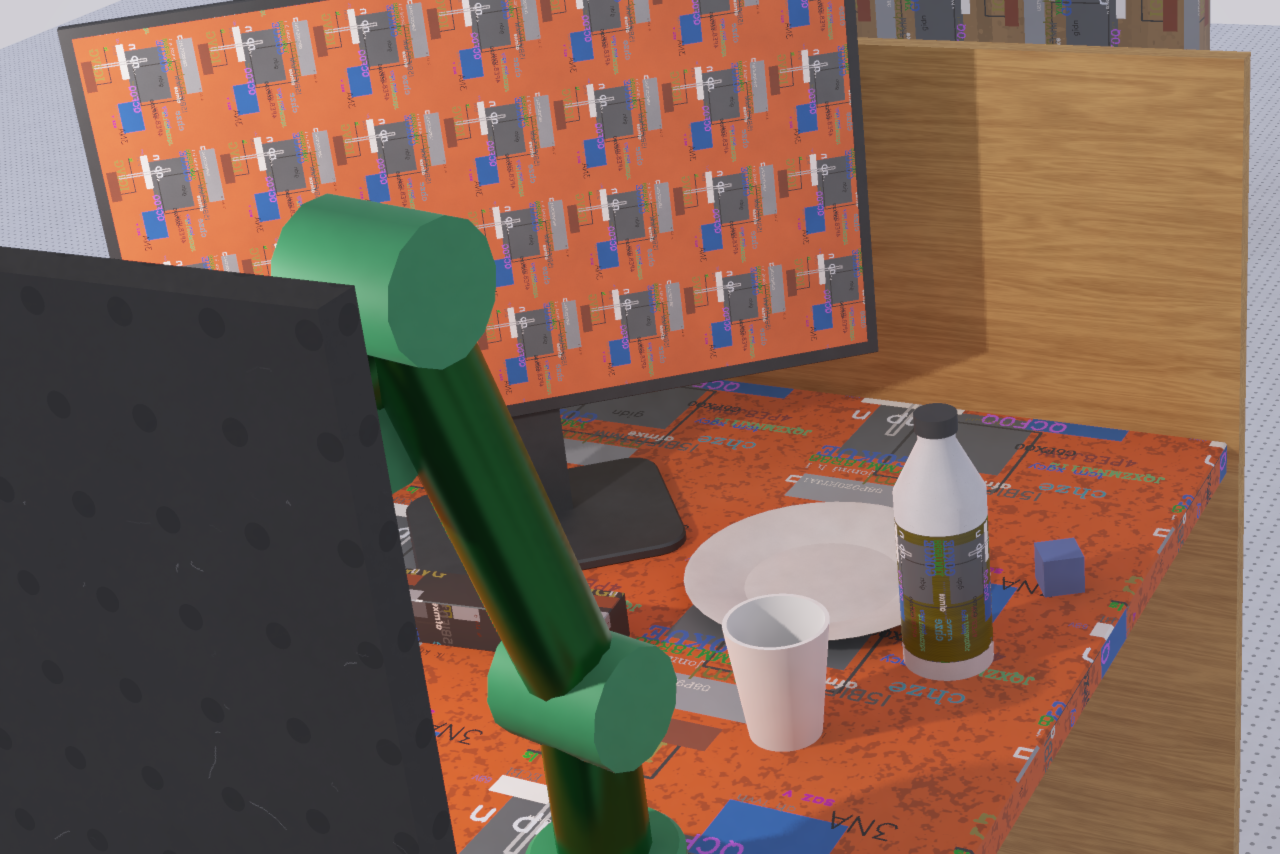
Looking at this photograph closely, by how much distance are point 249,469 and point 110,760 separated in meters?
0.174

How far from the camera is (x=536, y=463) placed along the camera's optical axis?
175.1 cm

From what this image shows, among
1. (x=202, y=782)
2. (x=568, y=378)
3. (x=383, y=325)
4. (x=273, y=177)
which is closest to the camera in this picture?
(x=202, y=782)

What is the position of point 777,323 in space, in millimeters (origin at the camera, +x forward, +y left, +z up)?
(1729, -112, 84)

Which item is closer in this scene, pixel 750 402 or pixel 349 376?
pixel 349 376

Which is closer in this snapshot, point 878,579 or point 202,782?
point 202,782

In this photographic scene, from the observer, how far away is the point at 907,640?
4.937 feet

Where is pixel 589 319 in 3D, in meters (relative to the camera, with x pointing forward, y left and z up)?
(1.697, 0.040, 0.086)

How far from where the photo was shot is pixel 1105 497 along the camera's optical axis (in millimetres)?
1713

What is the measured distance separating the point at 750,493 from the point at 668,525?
9.3 centimetres

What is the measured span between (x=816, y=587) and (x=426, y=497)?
381 mm

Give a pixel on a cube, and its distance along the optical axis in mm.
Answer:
(1059, 567), 1574 mm

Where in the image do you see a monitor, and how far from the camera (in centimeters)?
(561, 147), 163.4 centimeters

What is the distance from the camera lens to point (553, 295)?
1.683 metres

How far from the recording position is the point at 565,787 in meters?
1.259

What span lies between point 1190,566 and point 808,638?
0.532 metres

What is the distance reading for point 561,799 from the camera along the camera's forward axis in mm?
1266

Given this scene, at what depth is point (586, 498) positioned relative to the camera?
1790 millimetres

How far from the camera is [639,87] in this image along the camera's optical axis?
1.626 meters
